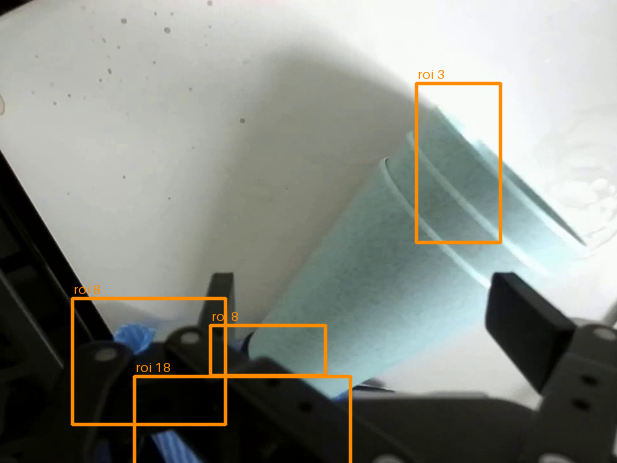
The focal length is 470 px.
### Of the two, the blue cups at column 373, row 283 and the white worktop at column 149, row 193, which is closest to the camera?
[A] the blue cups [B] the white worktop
[A] the blue cups

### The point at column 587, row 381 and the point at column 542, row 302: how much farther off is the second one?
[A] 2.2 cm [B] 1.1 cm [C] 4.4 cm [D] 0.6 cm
[C] 4.4 cm

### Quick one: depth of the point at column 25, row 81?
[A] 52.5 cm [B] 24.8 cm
[B] 24.8 cm

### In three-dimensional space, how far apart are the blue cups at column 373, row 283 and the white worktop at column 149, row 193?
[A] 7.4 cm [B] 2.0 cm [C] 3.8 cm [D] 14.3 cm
[D] 14.3 cm

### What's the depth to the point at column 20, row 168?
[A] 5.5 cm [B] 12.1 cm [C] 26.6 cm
[C] 26.6 cm

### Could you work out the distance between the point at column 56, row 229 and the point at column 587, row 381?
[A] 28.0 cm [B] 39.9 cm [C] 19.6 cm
[A] 28.0 cm

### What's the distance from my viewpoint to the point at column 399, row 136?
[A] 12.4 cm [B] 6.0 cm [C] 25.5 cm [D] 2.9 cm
[C] 25.5 cm

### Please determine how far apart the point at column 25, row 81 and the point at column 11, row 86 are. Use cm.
0.9 cm

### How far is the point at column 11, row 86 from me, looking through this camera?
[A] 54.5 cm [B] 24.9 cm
[B] 24.9 cm

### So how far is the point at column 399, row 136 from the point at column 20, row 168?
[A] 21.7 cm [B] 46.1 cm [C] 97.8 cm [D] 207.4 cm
[A] 21.7 cm

